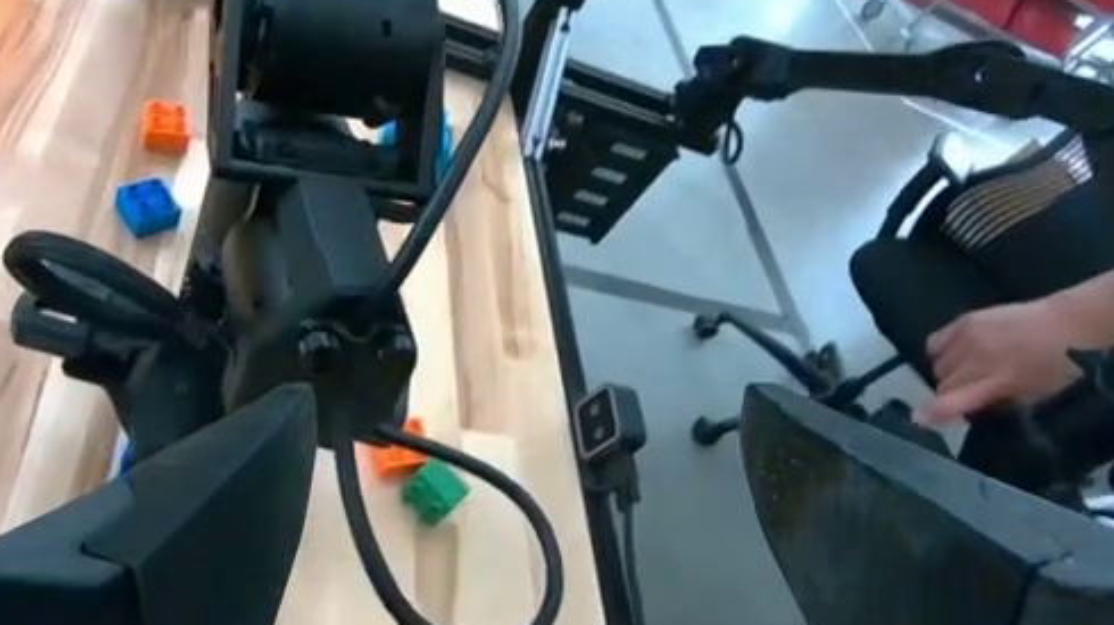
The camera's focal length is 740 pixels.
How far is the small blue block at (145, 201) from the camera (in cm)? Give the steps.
True size ≈ 3.8 cm
Edges: (139, 180), (154, 232)
Size in the image = √((154 − 139)² + (232 − 180)²) = 54 px
Depth = focal length × true size ÷ size in the image = 740 × 3.8 ÷ 54 = 52.1 cm
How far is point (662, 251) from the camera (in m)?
2.179
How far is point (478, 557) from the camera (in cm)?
47.4
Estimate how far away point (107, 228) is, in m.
0.500
